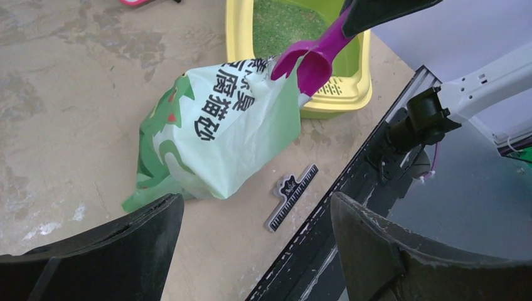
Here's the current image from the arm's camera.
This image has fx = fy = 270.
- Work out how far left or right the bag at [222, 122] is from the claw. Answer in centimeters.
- It's 4.5 centimeters left.
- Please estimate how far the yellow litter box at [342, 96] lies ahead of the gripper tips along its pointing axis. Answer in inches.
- Around 12.0 inches forward.
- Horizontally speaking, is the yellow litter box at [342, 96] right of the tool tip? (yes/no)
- yes
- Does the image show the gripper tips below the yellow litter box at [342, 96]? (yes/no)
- Yes.
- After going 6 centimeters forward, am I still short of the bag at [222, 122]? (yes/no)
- yes
